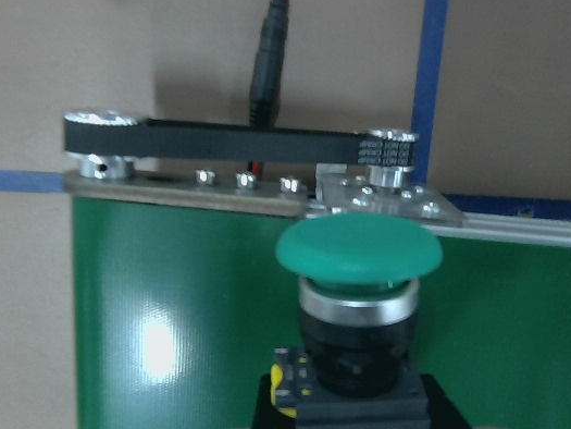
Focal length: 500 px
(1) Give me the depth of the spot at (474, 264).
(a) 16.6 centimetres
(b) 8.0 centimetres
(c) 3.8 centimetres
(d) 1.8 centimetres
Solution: a
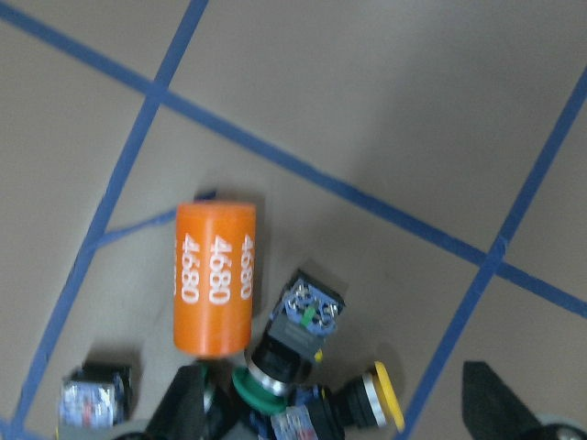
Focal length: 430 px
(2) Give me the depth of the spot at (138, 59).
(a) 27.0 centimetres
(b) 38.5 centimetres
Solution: a
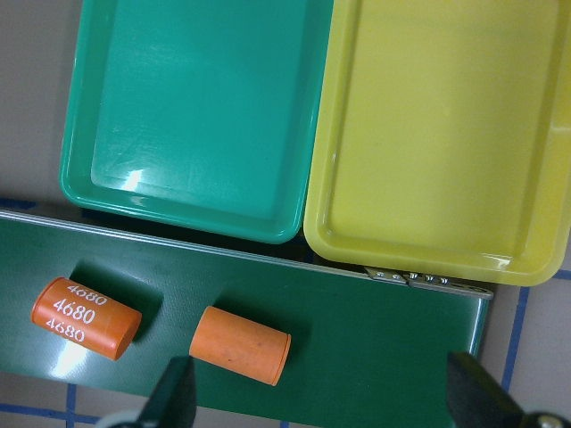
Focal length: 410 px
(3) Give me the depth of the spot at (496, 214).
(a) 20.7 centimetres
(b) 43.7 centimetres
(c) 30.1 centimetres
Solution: b
